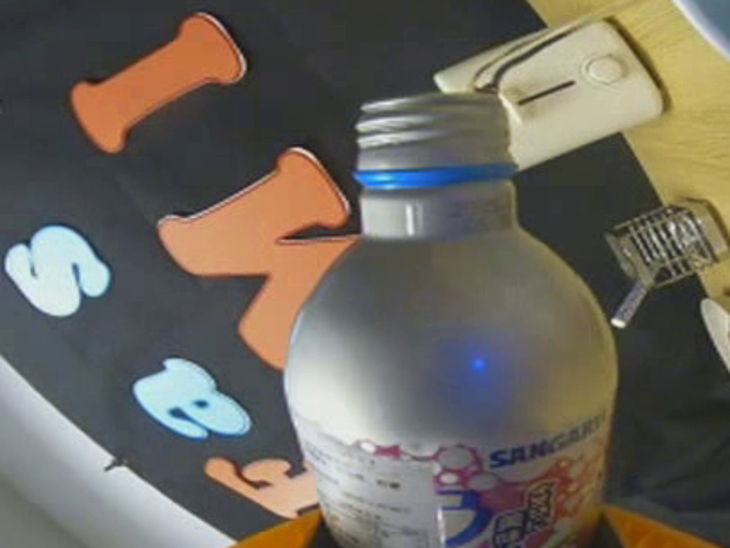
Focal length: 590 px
Tell me how far into the scene point (529, 467) sits, measured from the camera. Report lengths in millimeters. Roughly is fine.
Answer: 94 mm
Tell me how far into the scene the larger cream clamp at pixel (559, 89) sits, measured from the camera. Report lengths in millimeters. Roughly is fine.
Answer: 441 mm
Tell me how far into the scene the bottle at pixel (451, 395) sits, measured from the camera. Report lengths in millimeters. Roughly is fine.
Answer: 91 mm
Tell me how far into the scene point (191, 359) sits, measured from the camera. Report lengths in millimeters. Roughly is fine.
Answer: 1048 mm
Tell me how far into the scene point (155, 440) sits, measured from the camera. Report lengths in millimeters. Roughly is fine.
Answer: 1183 mm
Tell me how far into the scene point (40, 291) sits, measured from the camera. Report lengths in millimeters. Roughly is fine.
Answer: 971 mm
Is point (538, 395) in excess of 40 mm from the lens? Write 1 for yes and 0 for no.
Answer: 1
What's the depth to point (63, 332)? Report lengths in millimeters. Roughly is fine.
Answer: 1024 mm
